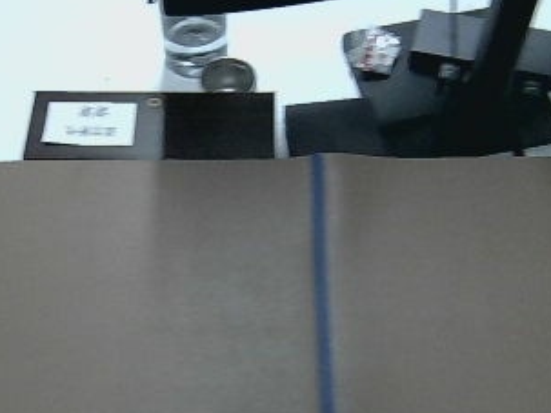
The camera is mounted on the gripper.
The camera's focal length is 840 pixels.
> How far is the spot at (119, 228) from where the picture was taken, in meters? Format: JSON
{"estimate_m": 0.645}
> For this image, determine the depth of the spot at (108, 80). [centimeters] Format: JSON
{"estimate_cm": 86.1}
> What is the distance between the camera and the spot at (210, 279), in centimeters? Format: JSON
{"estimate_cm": 62.2}
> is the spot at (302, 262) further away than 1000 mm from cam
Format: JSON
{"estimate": false}
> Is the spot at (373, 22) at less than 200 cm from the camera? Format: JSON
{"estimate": true}
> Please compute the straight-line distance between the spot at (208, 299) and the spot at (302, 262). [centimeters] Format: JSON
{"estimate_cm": 7.6}
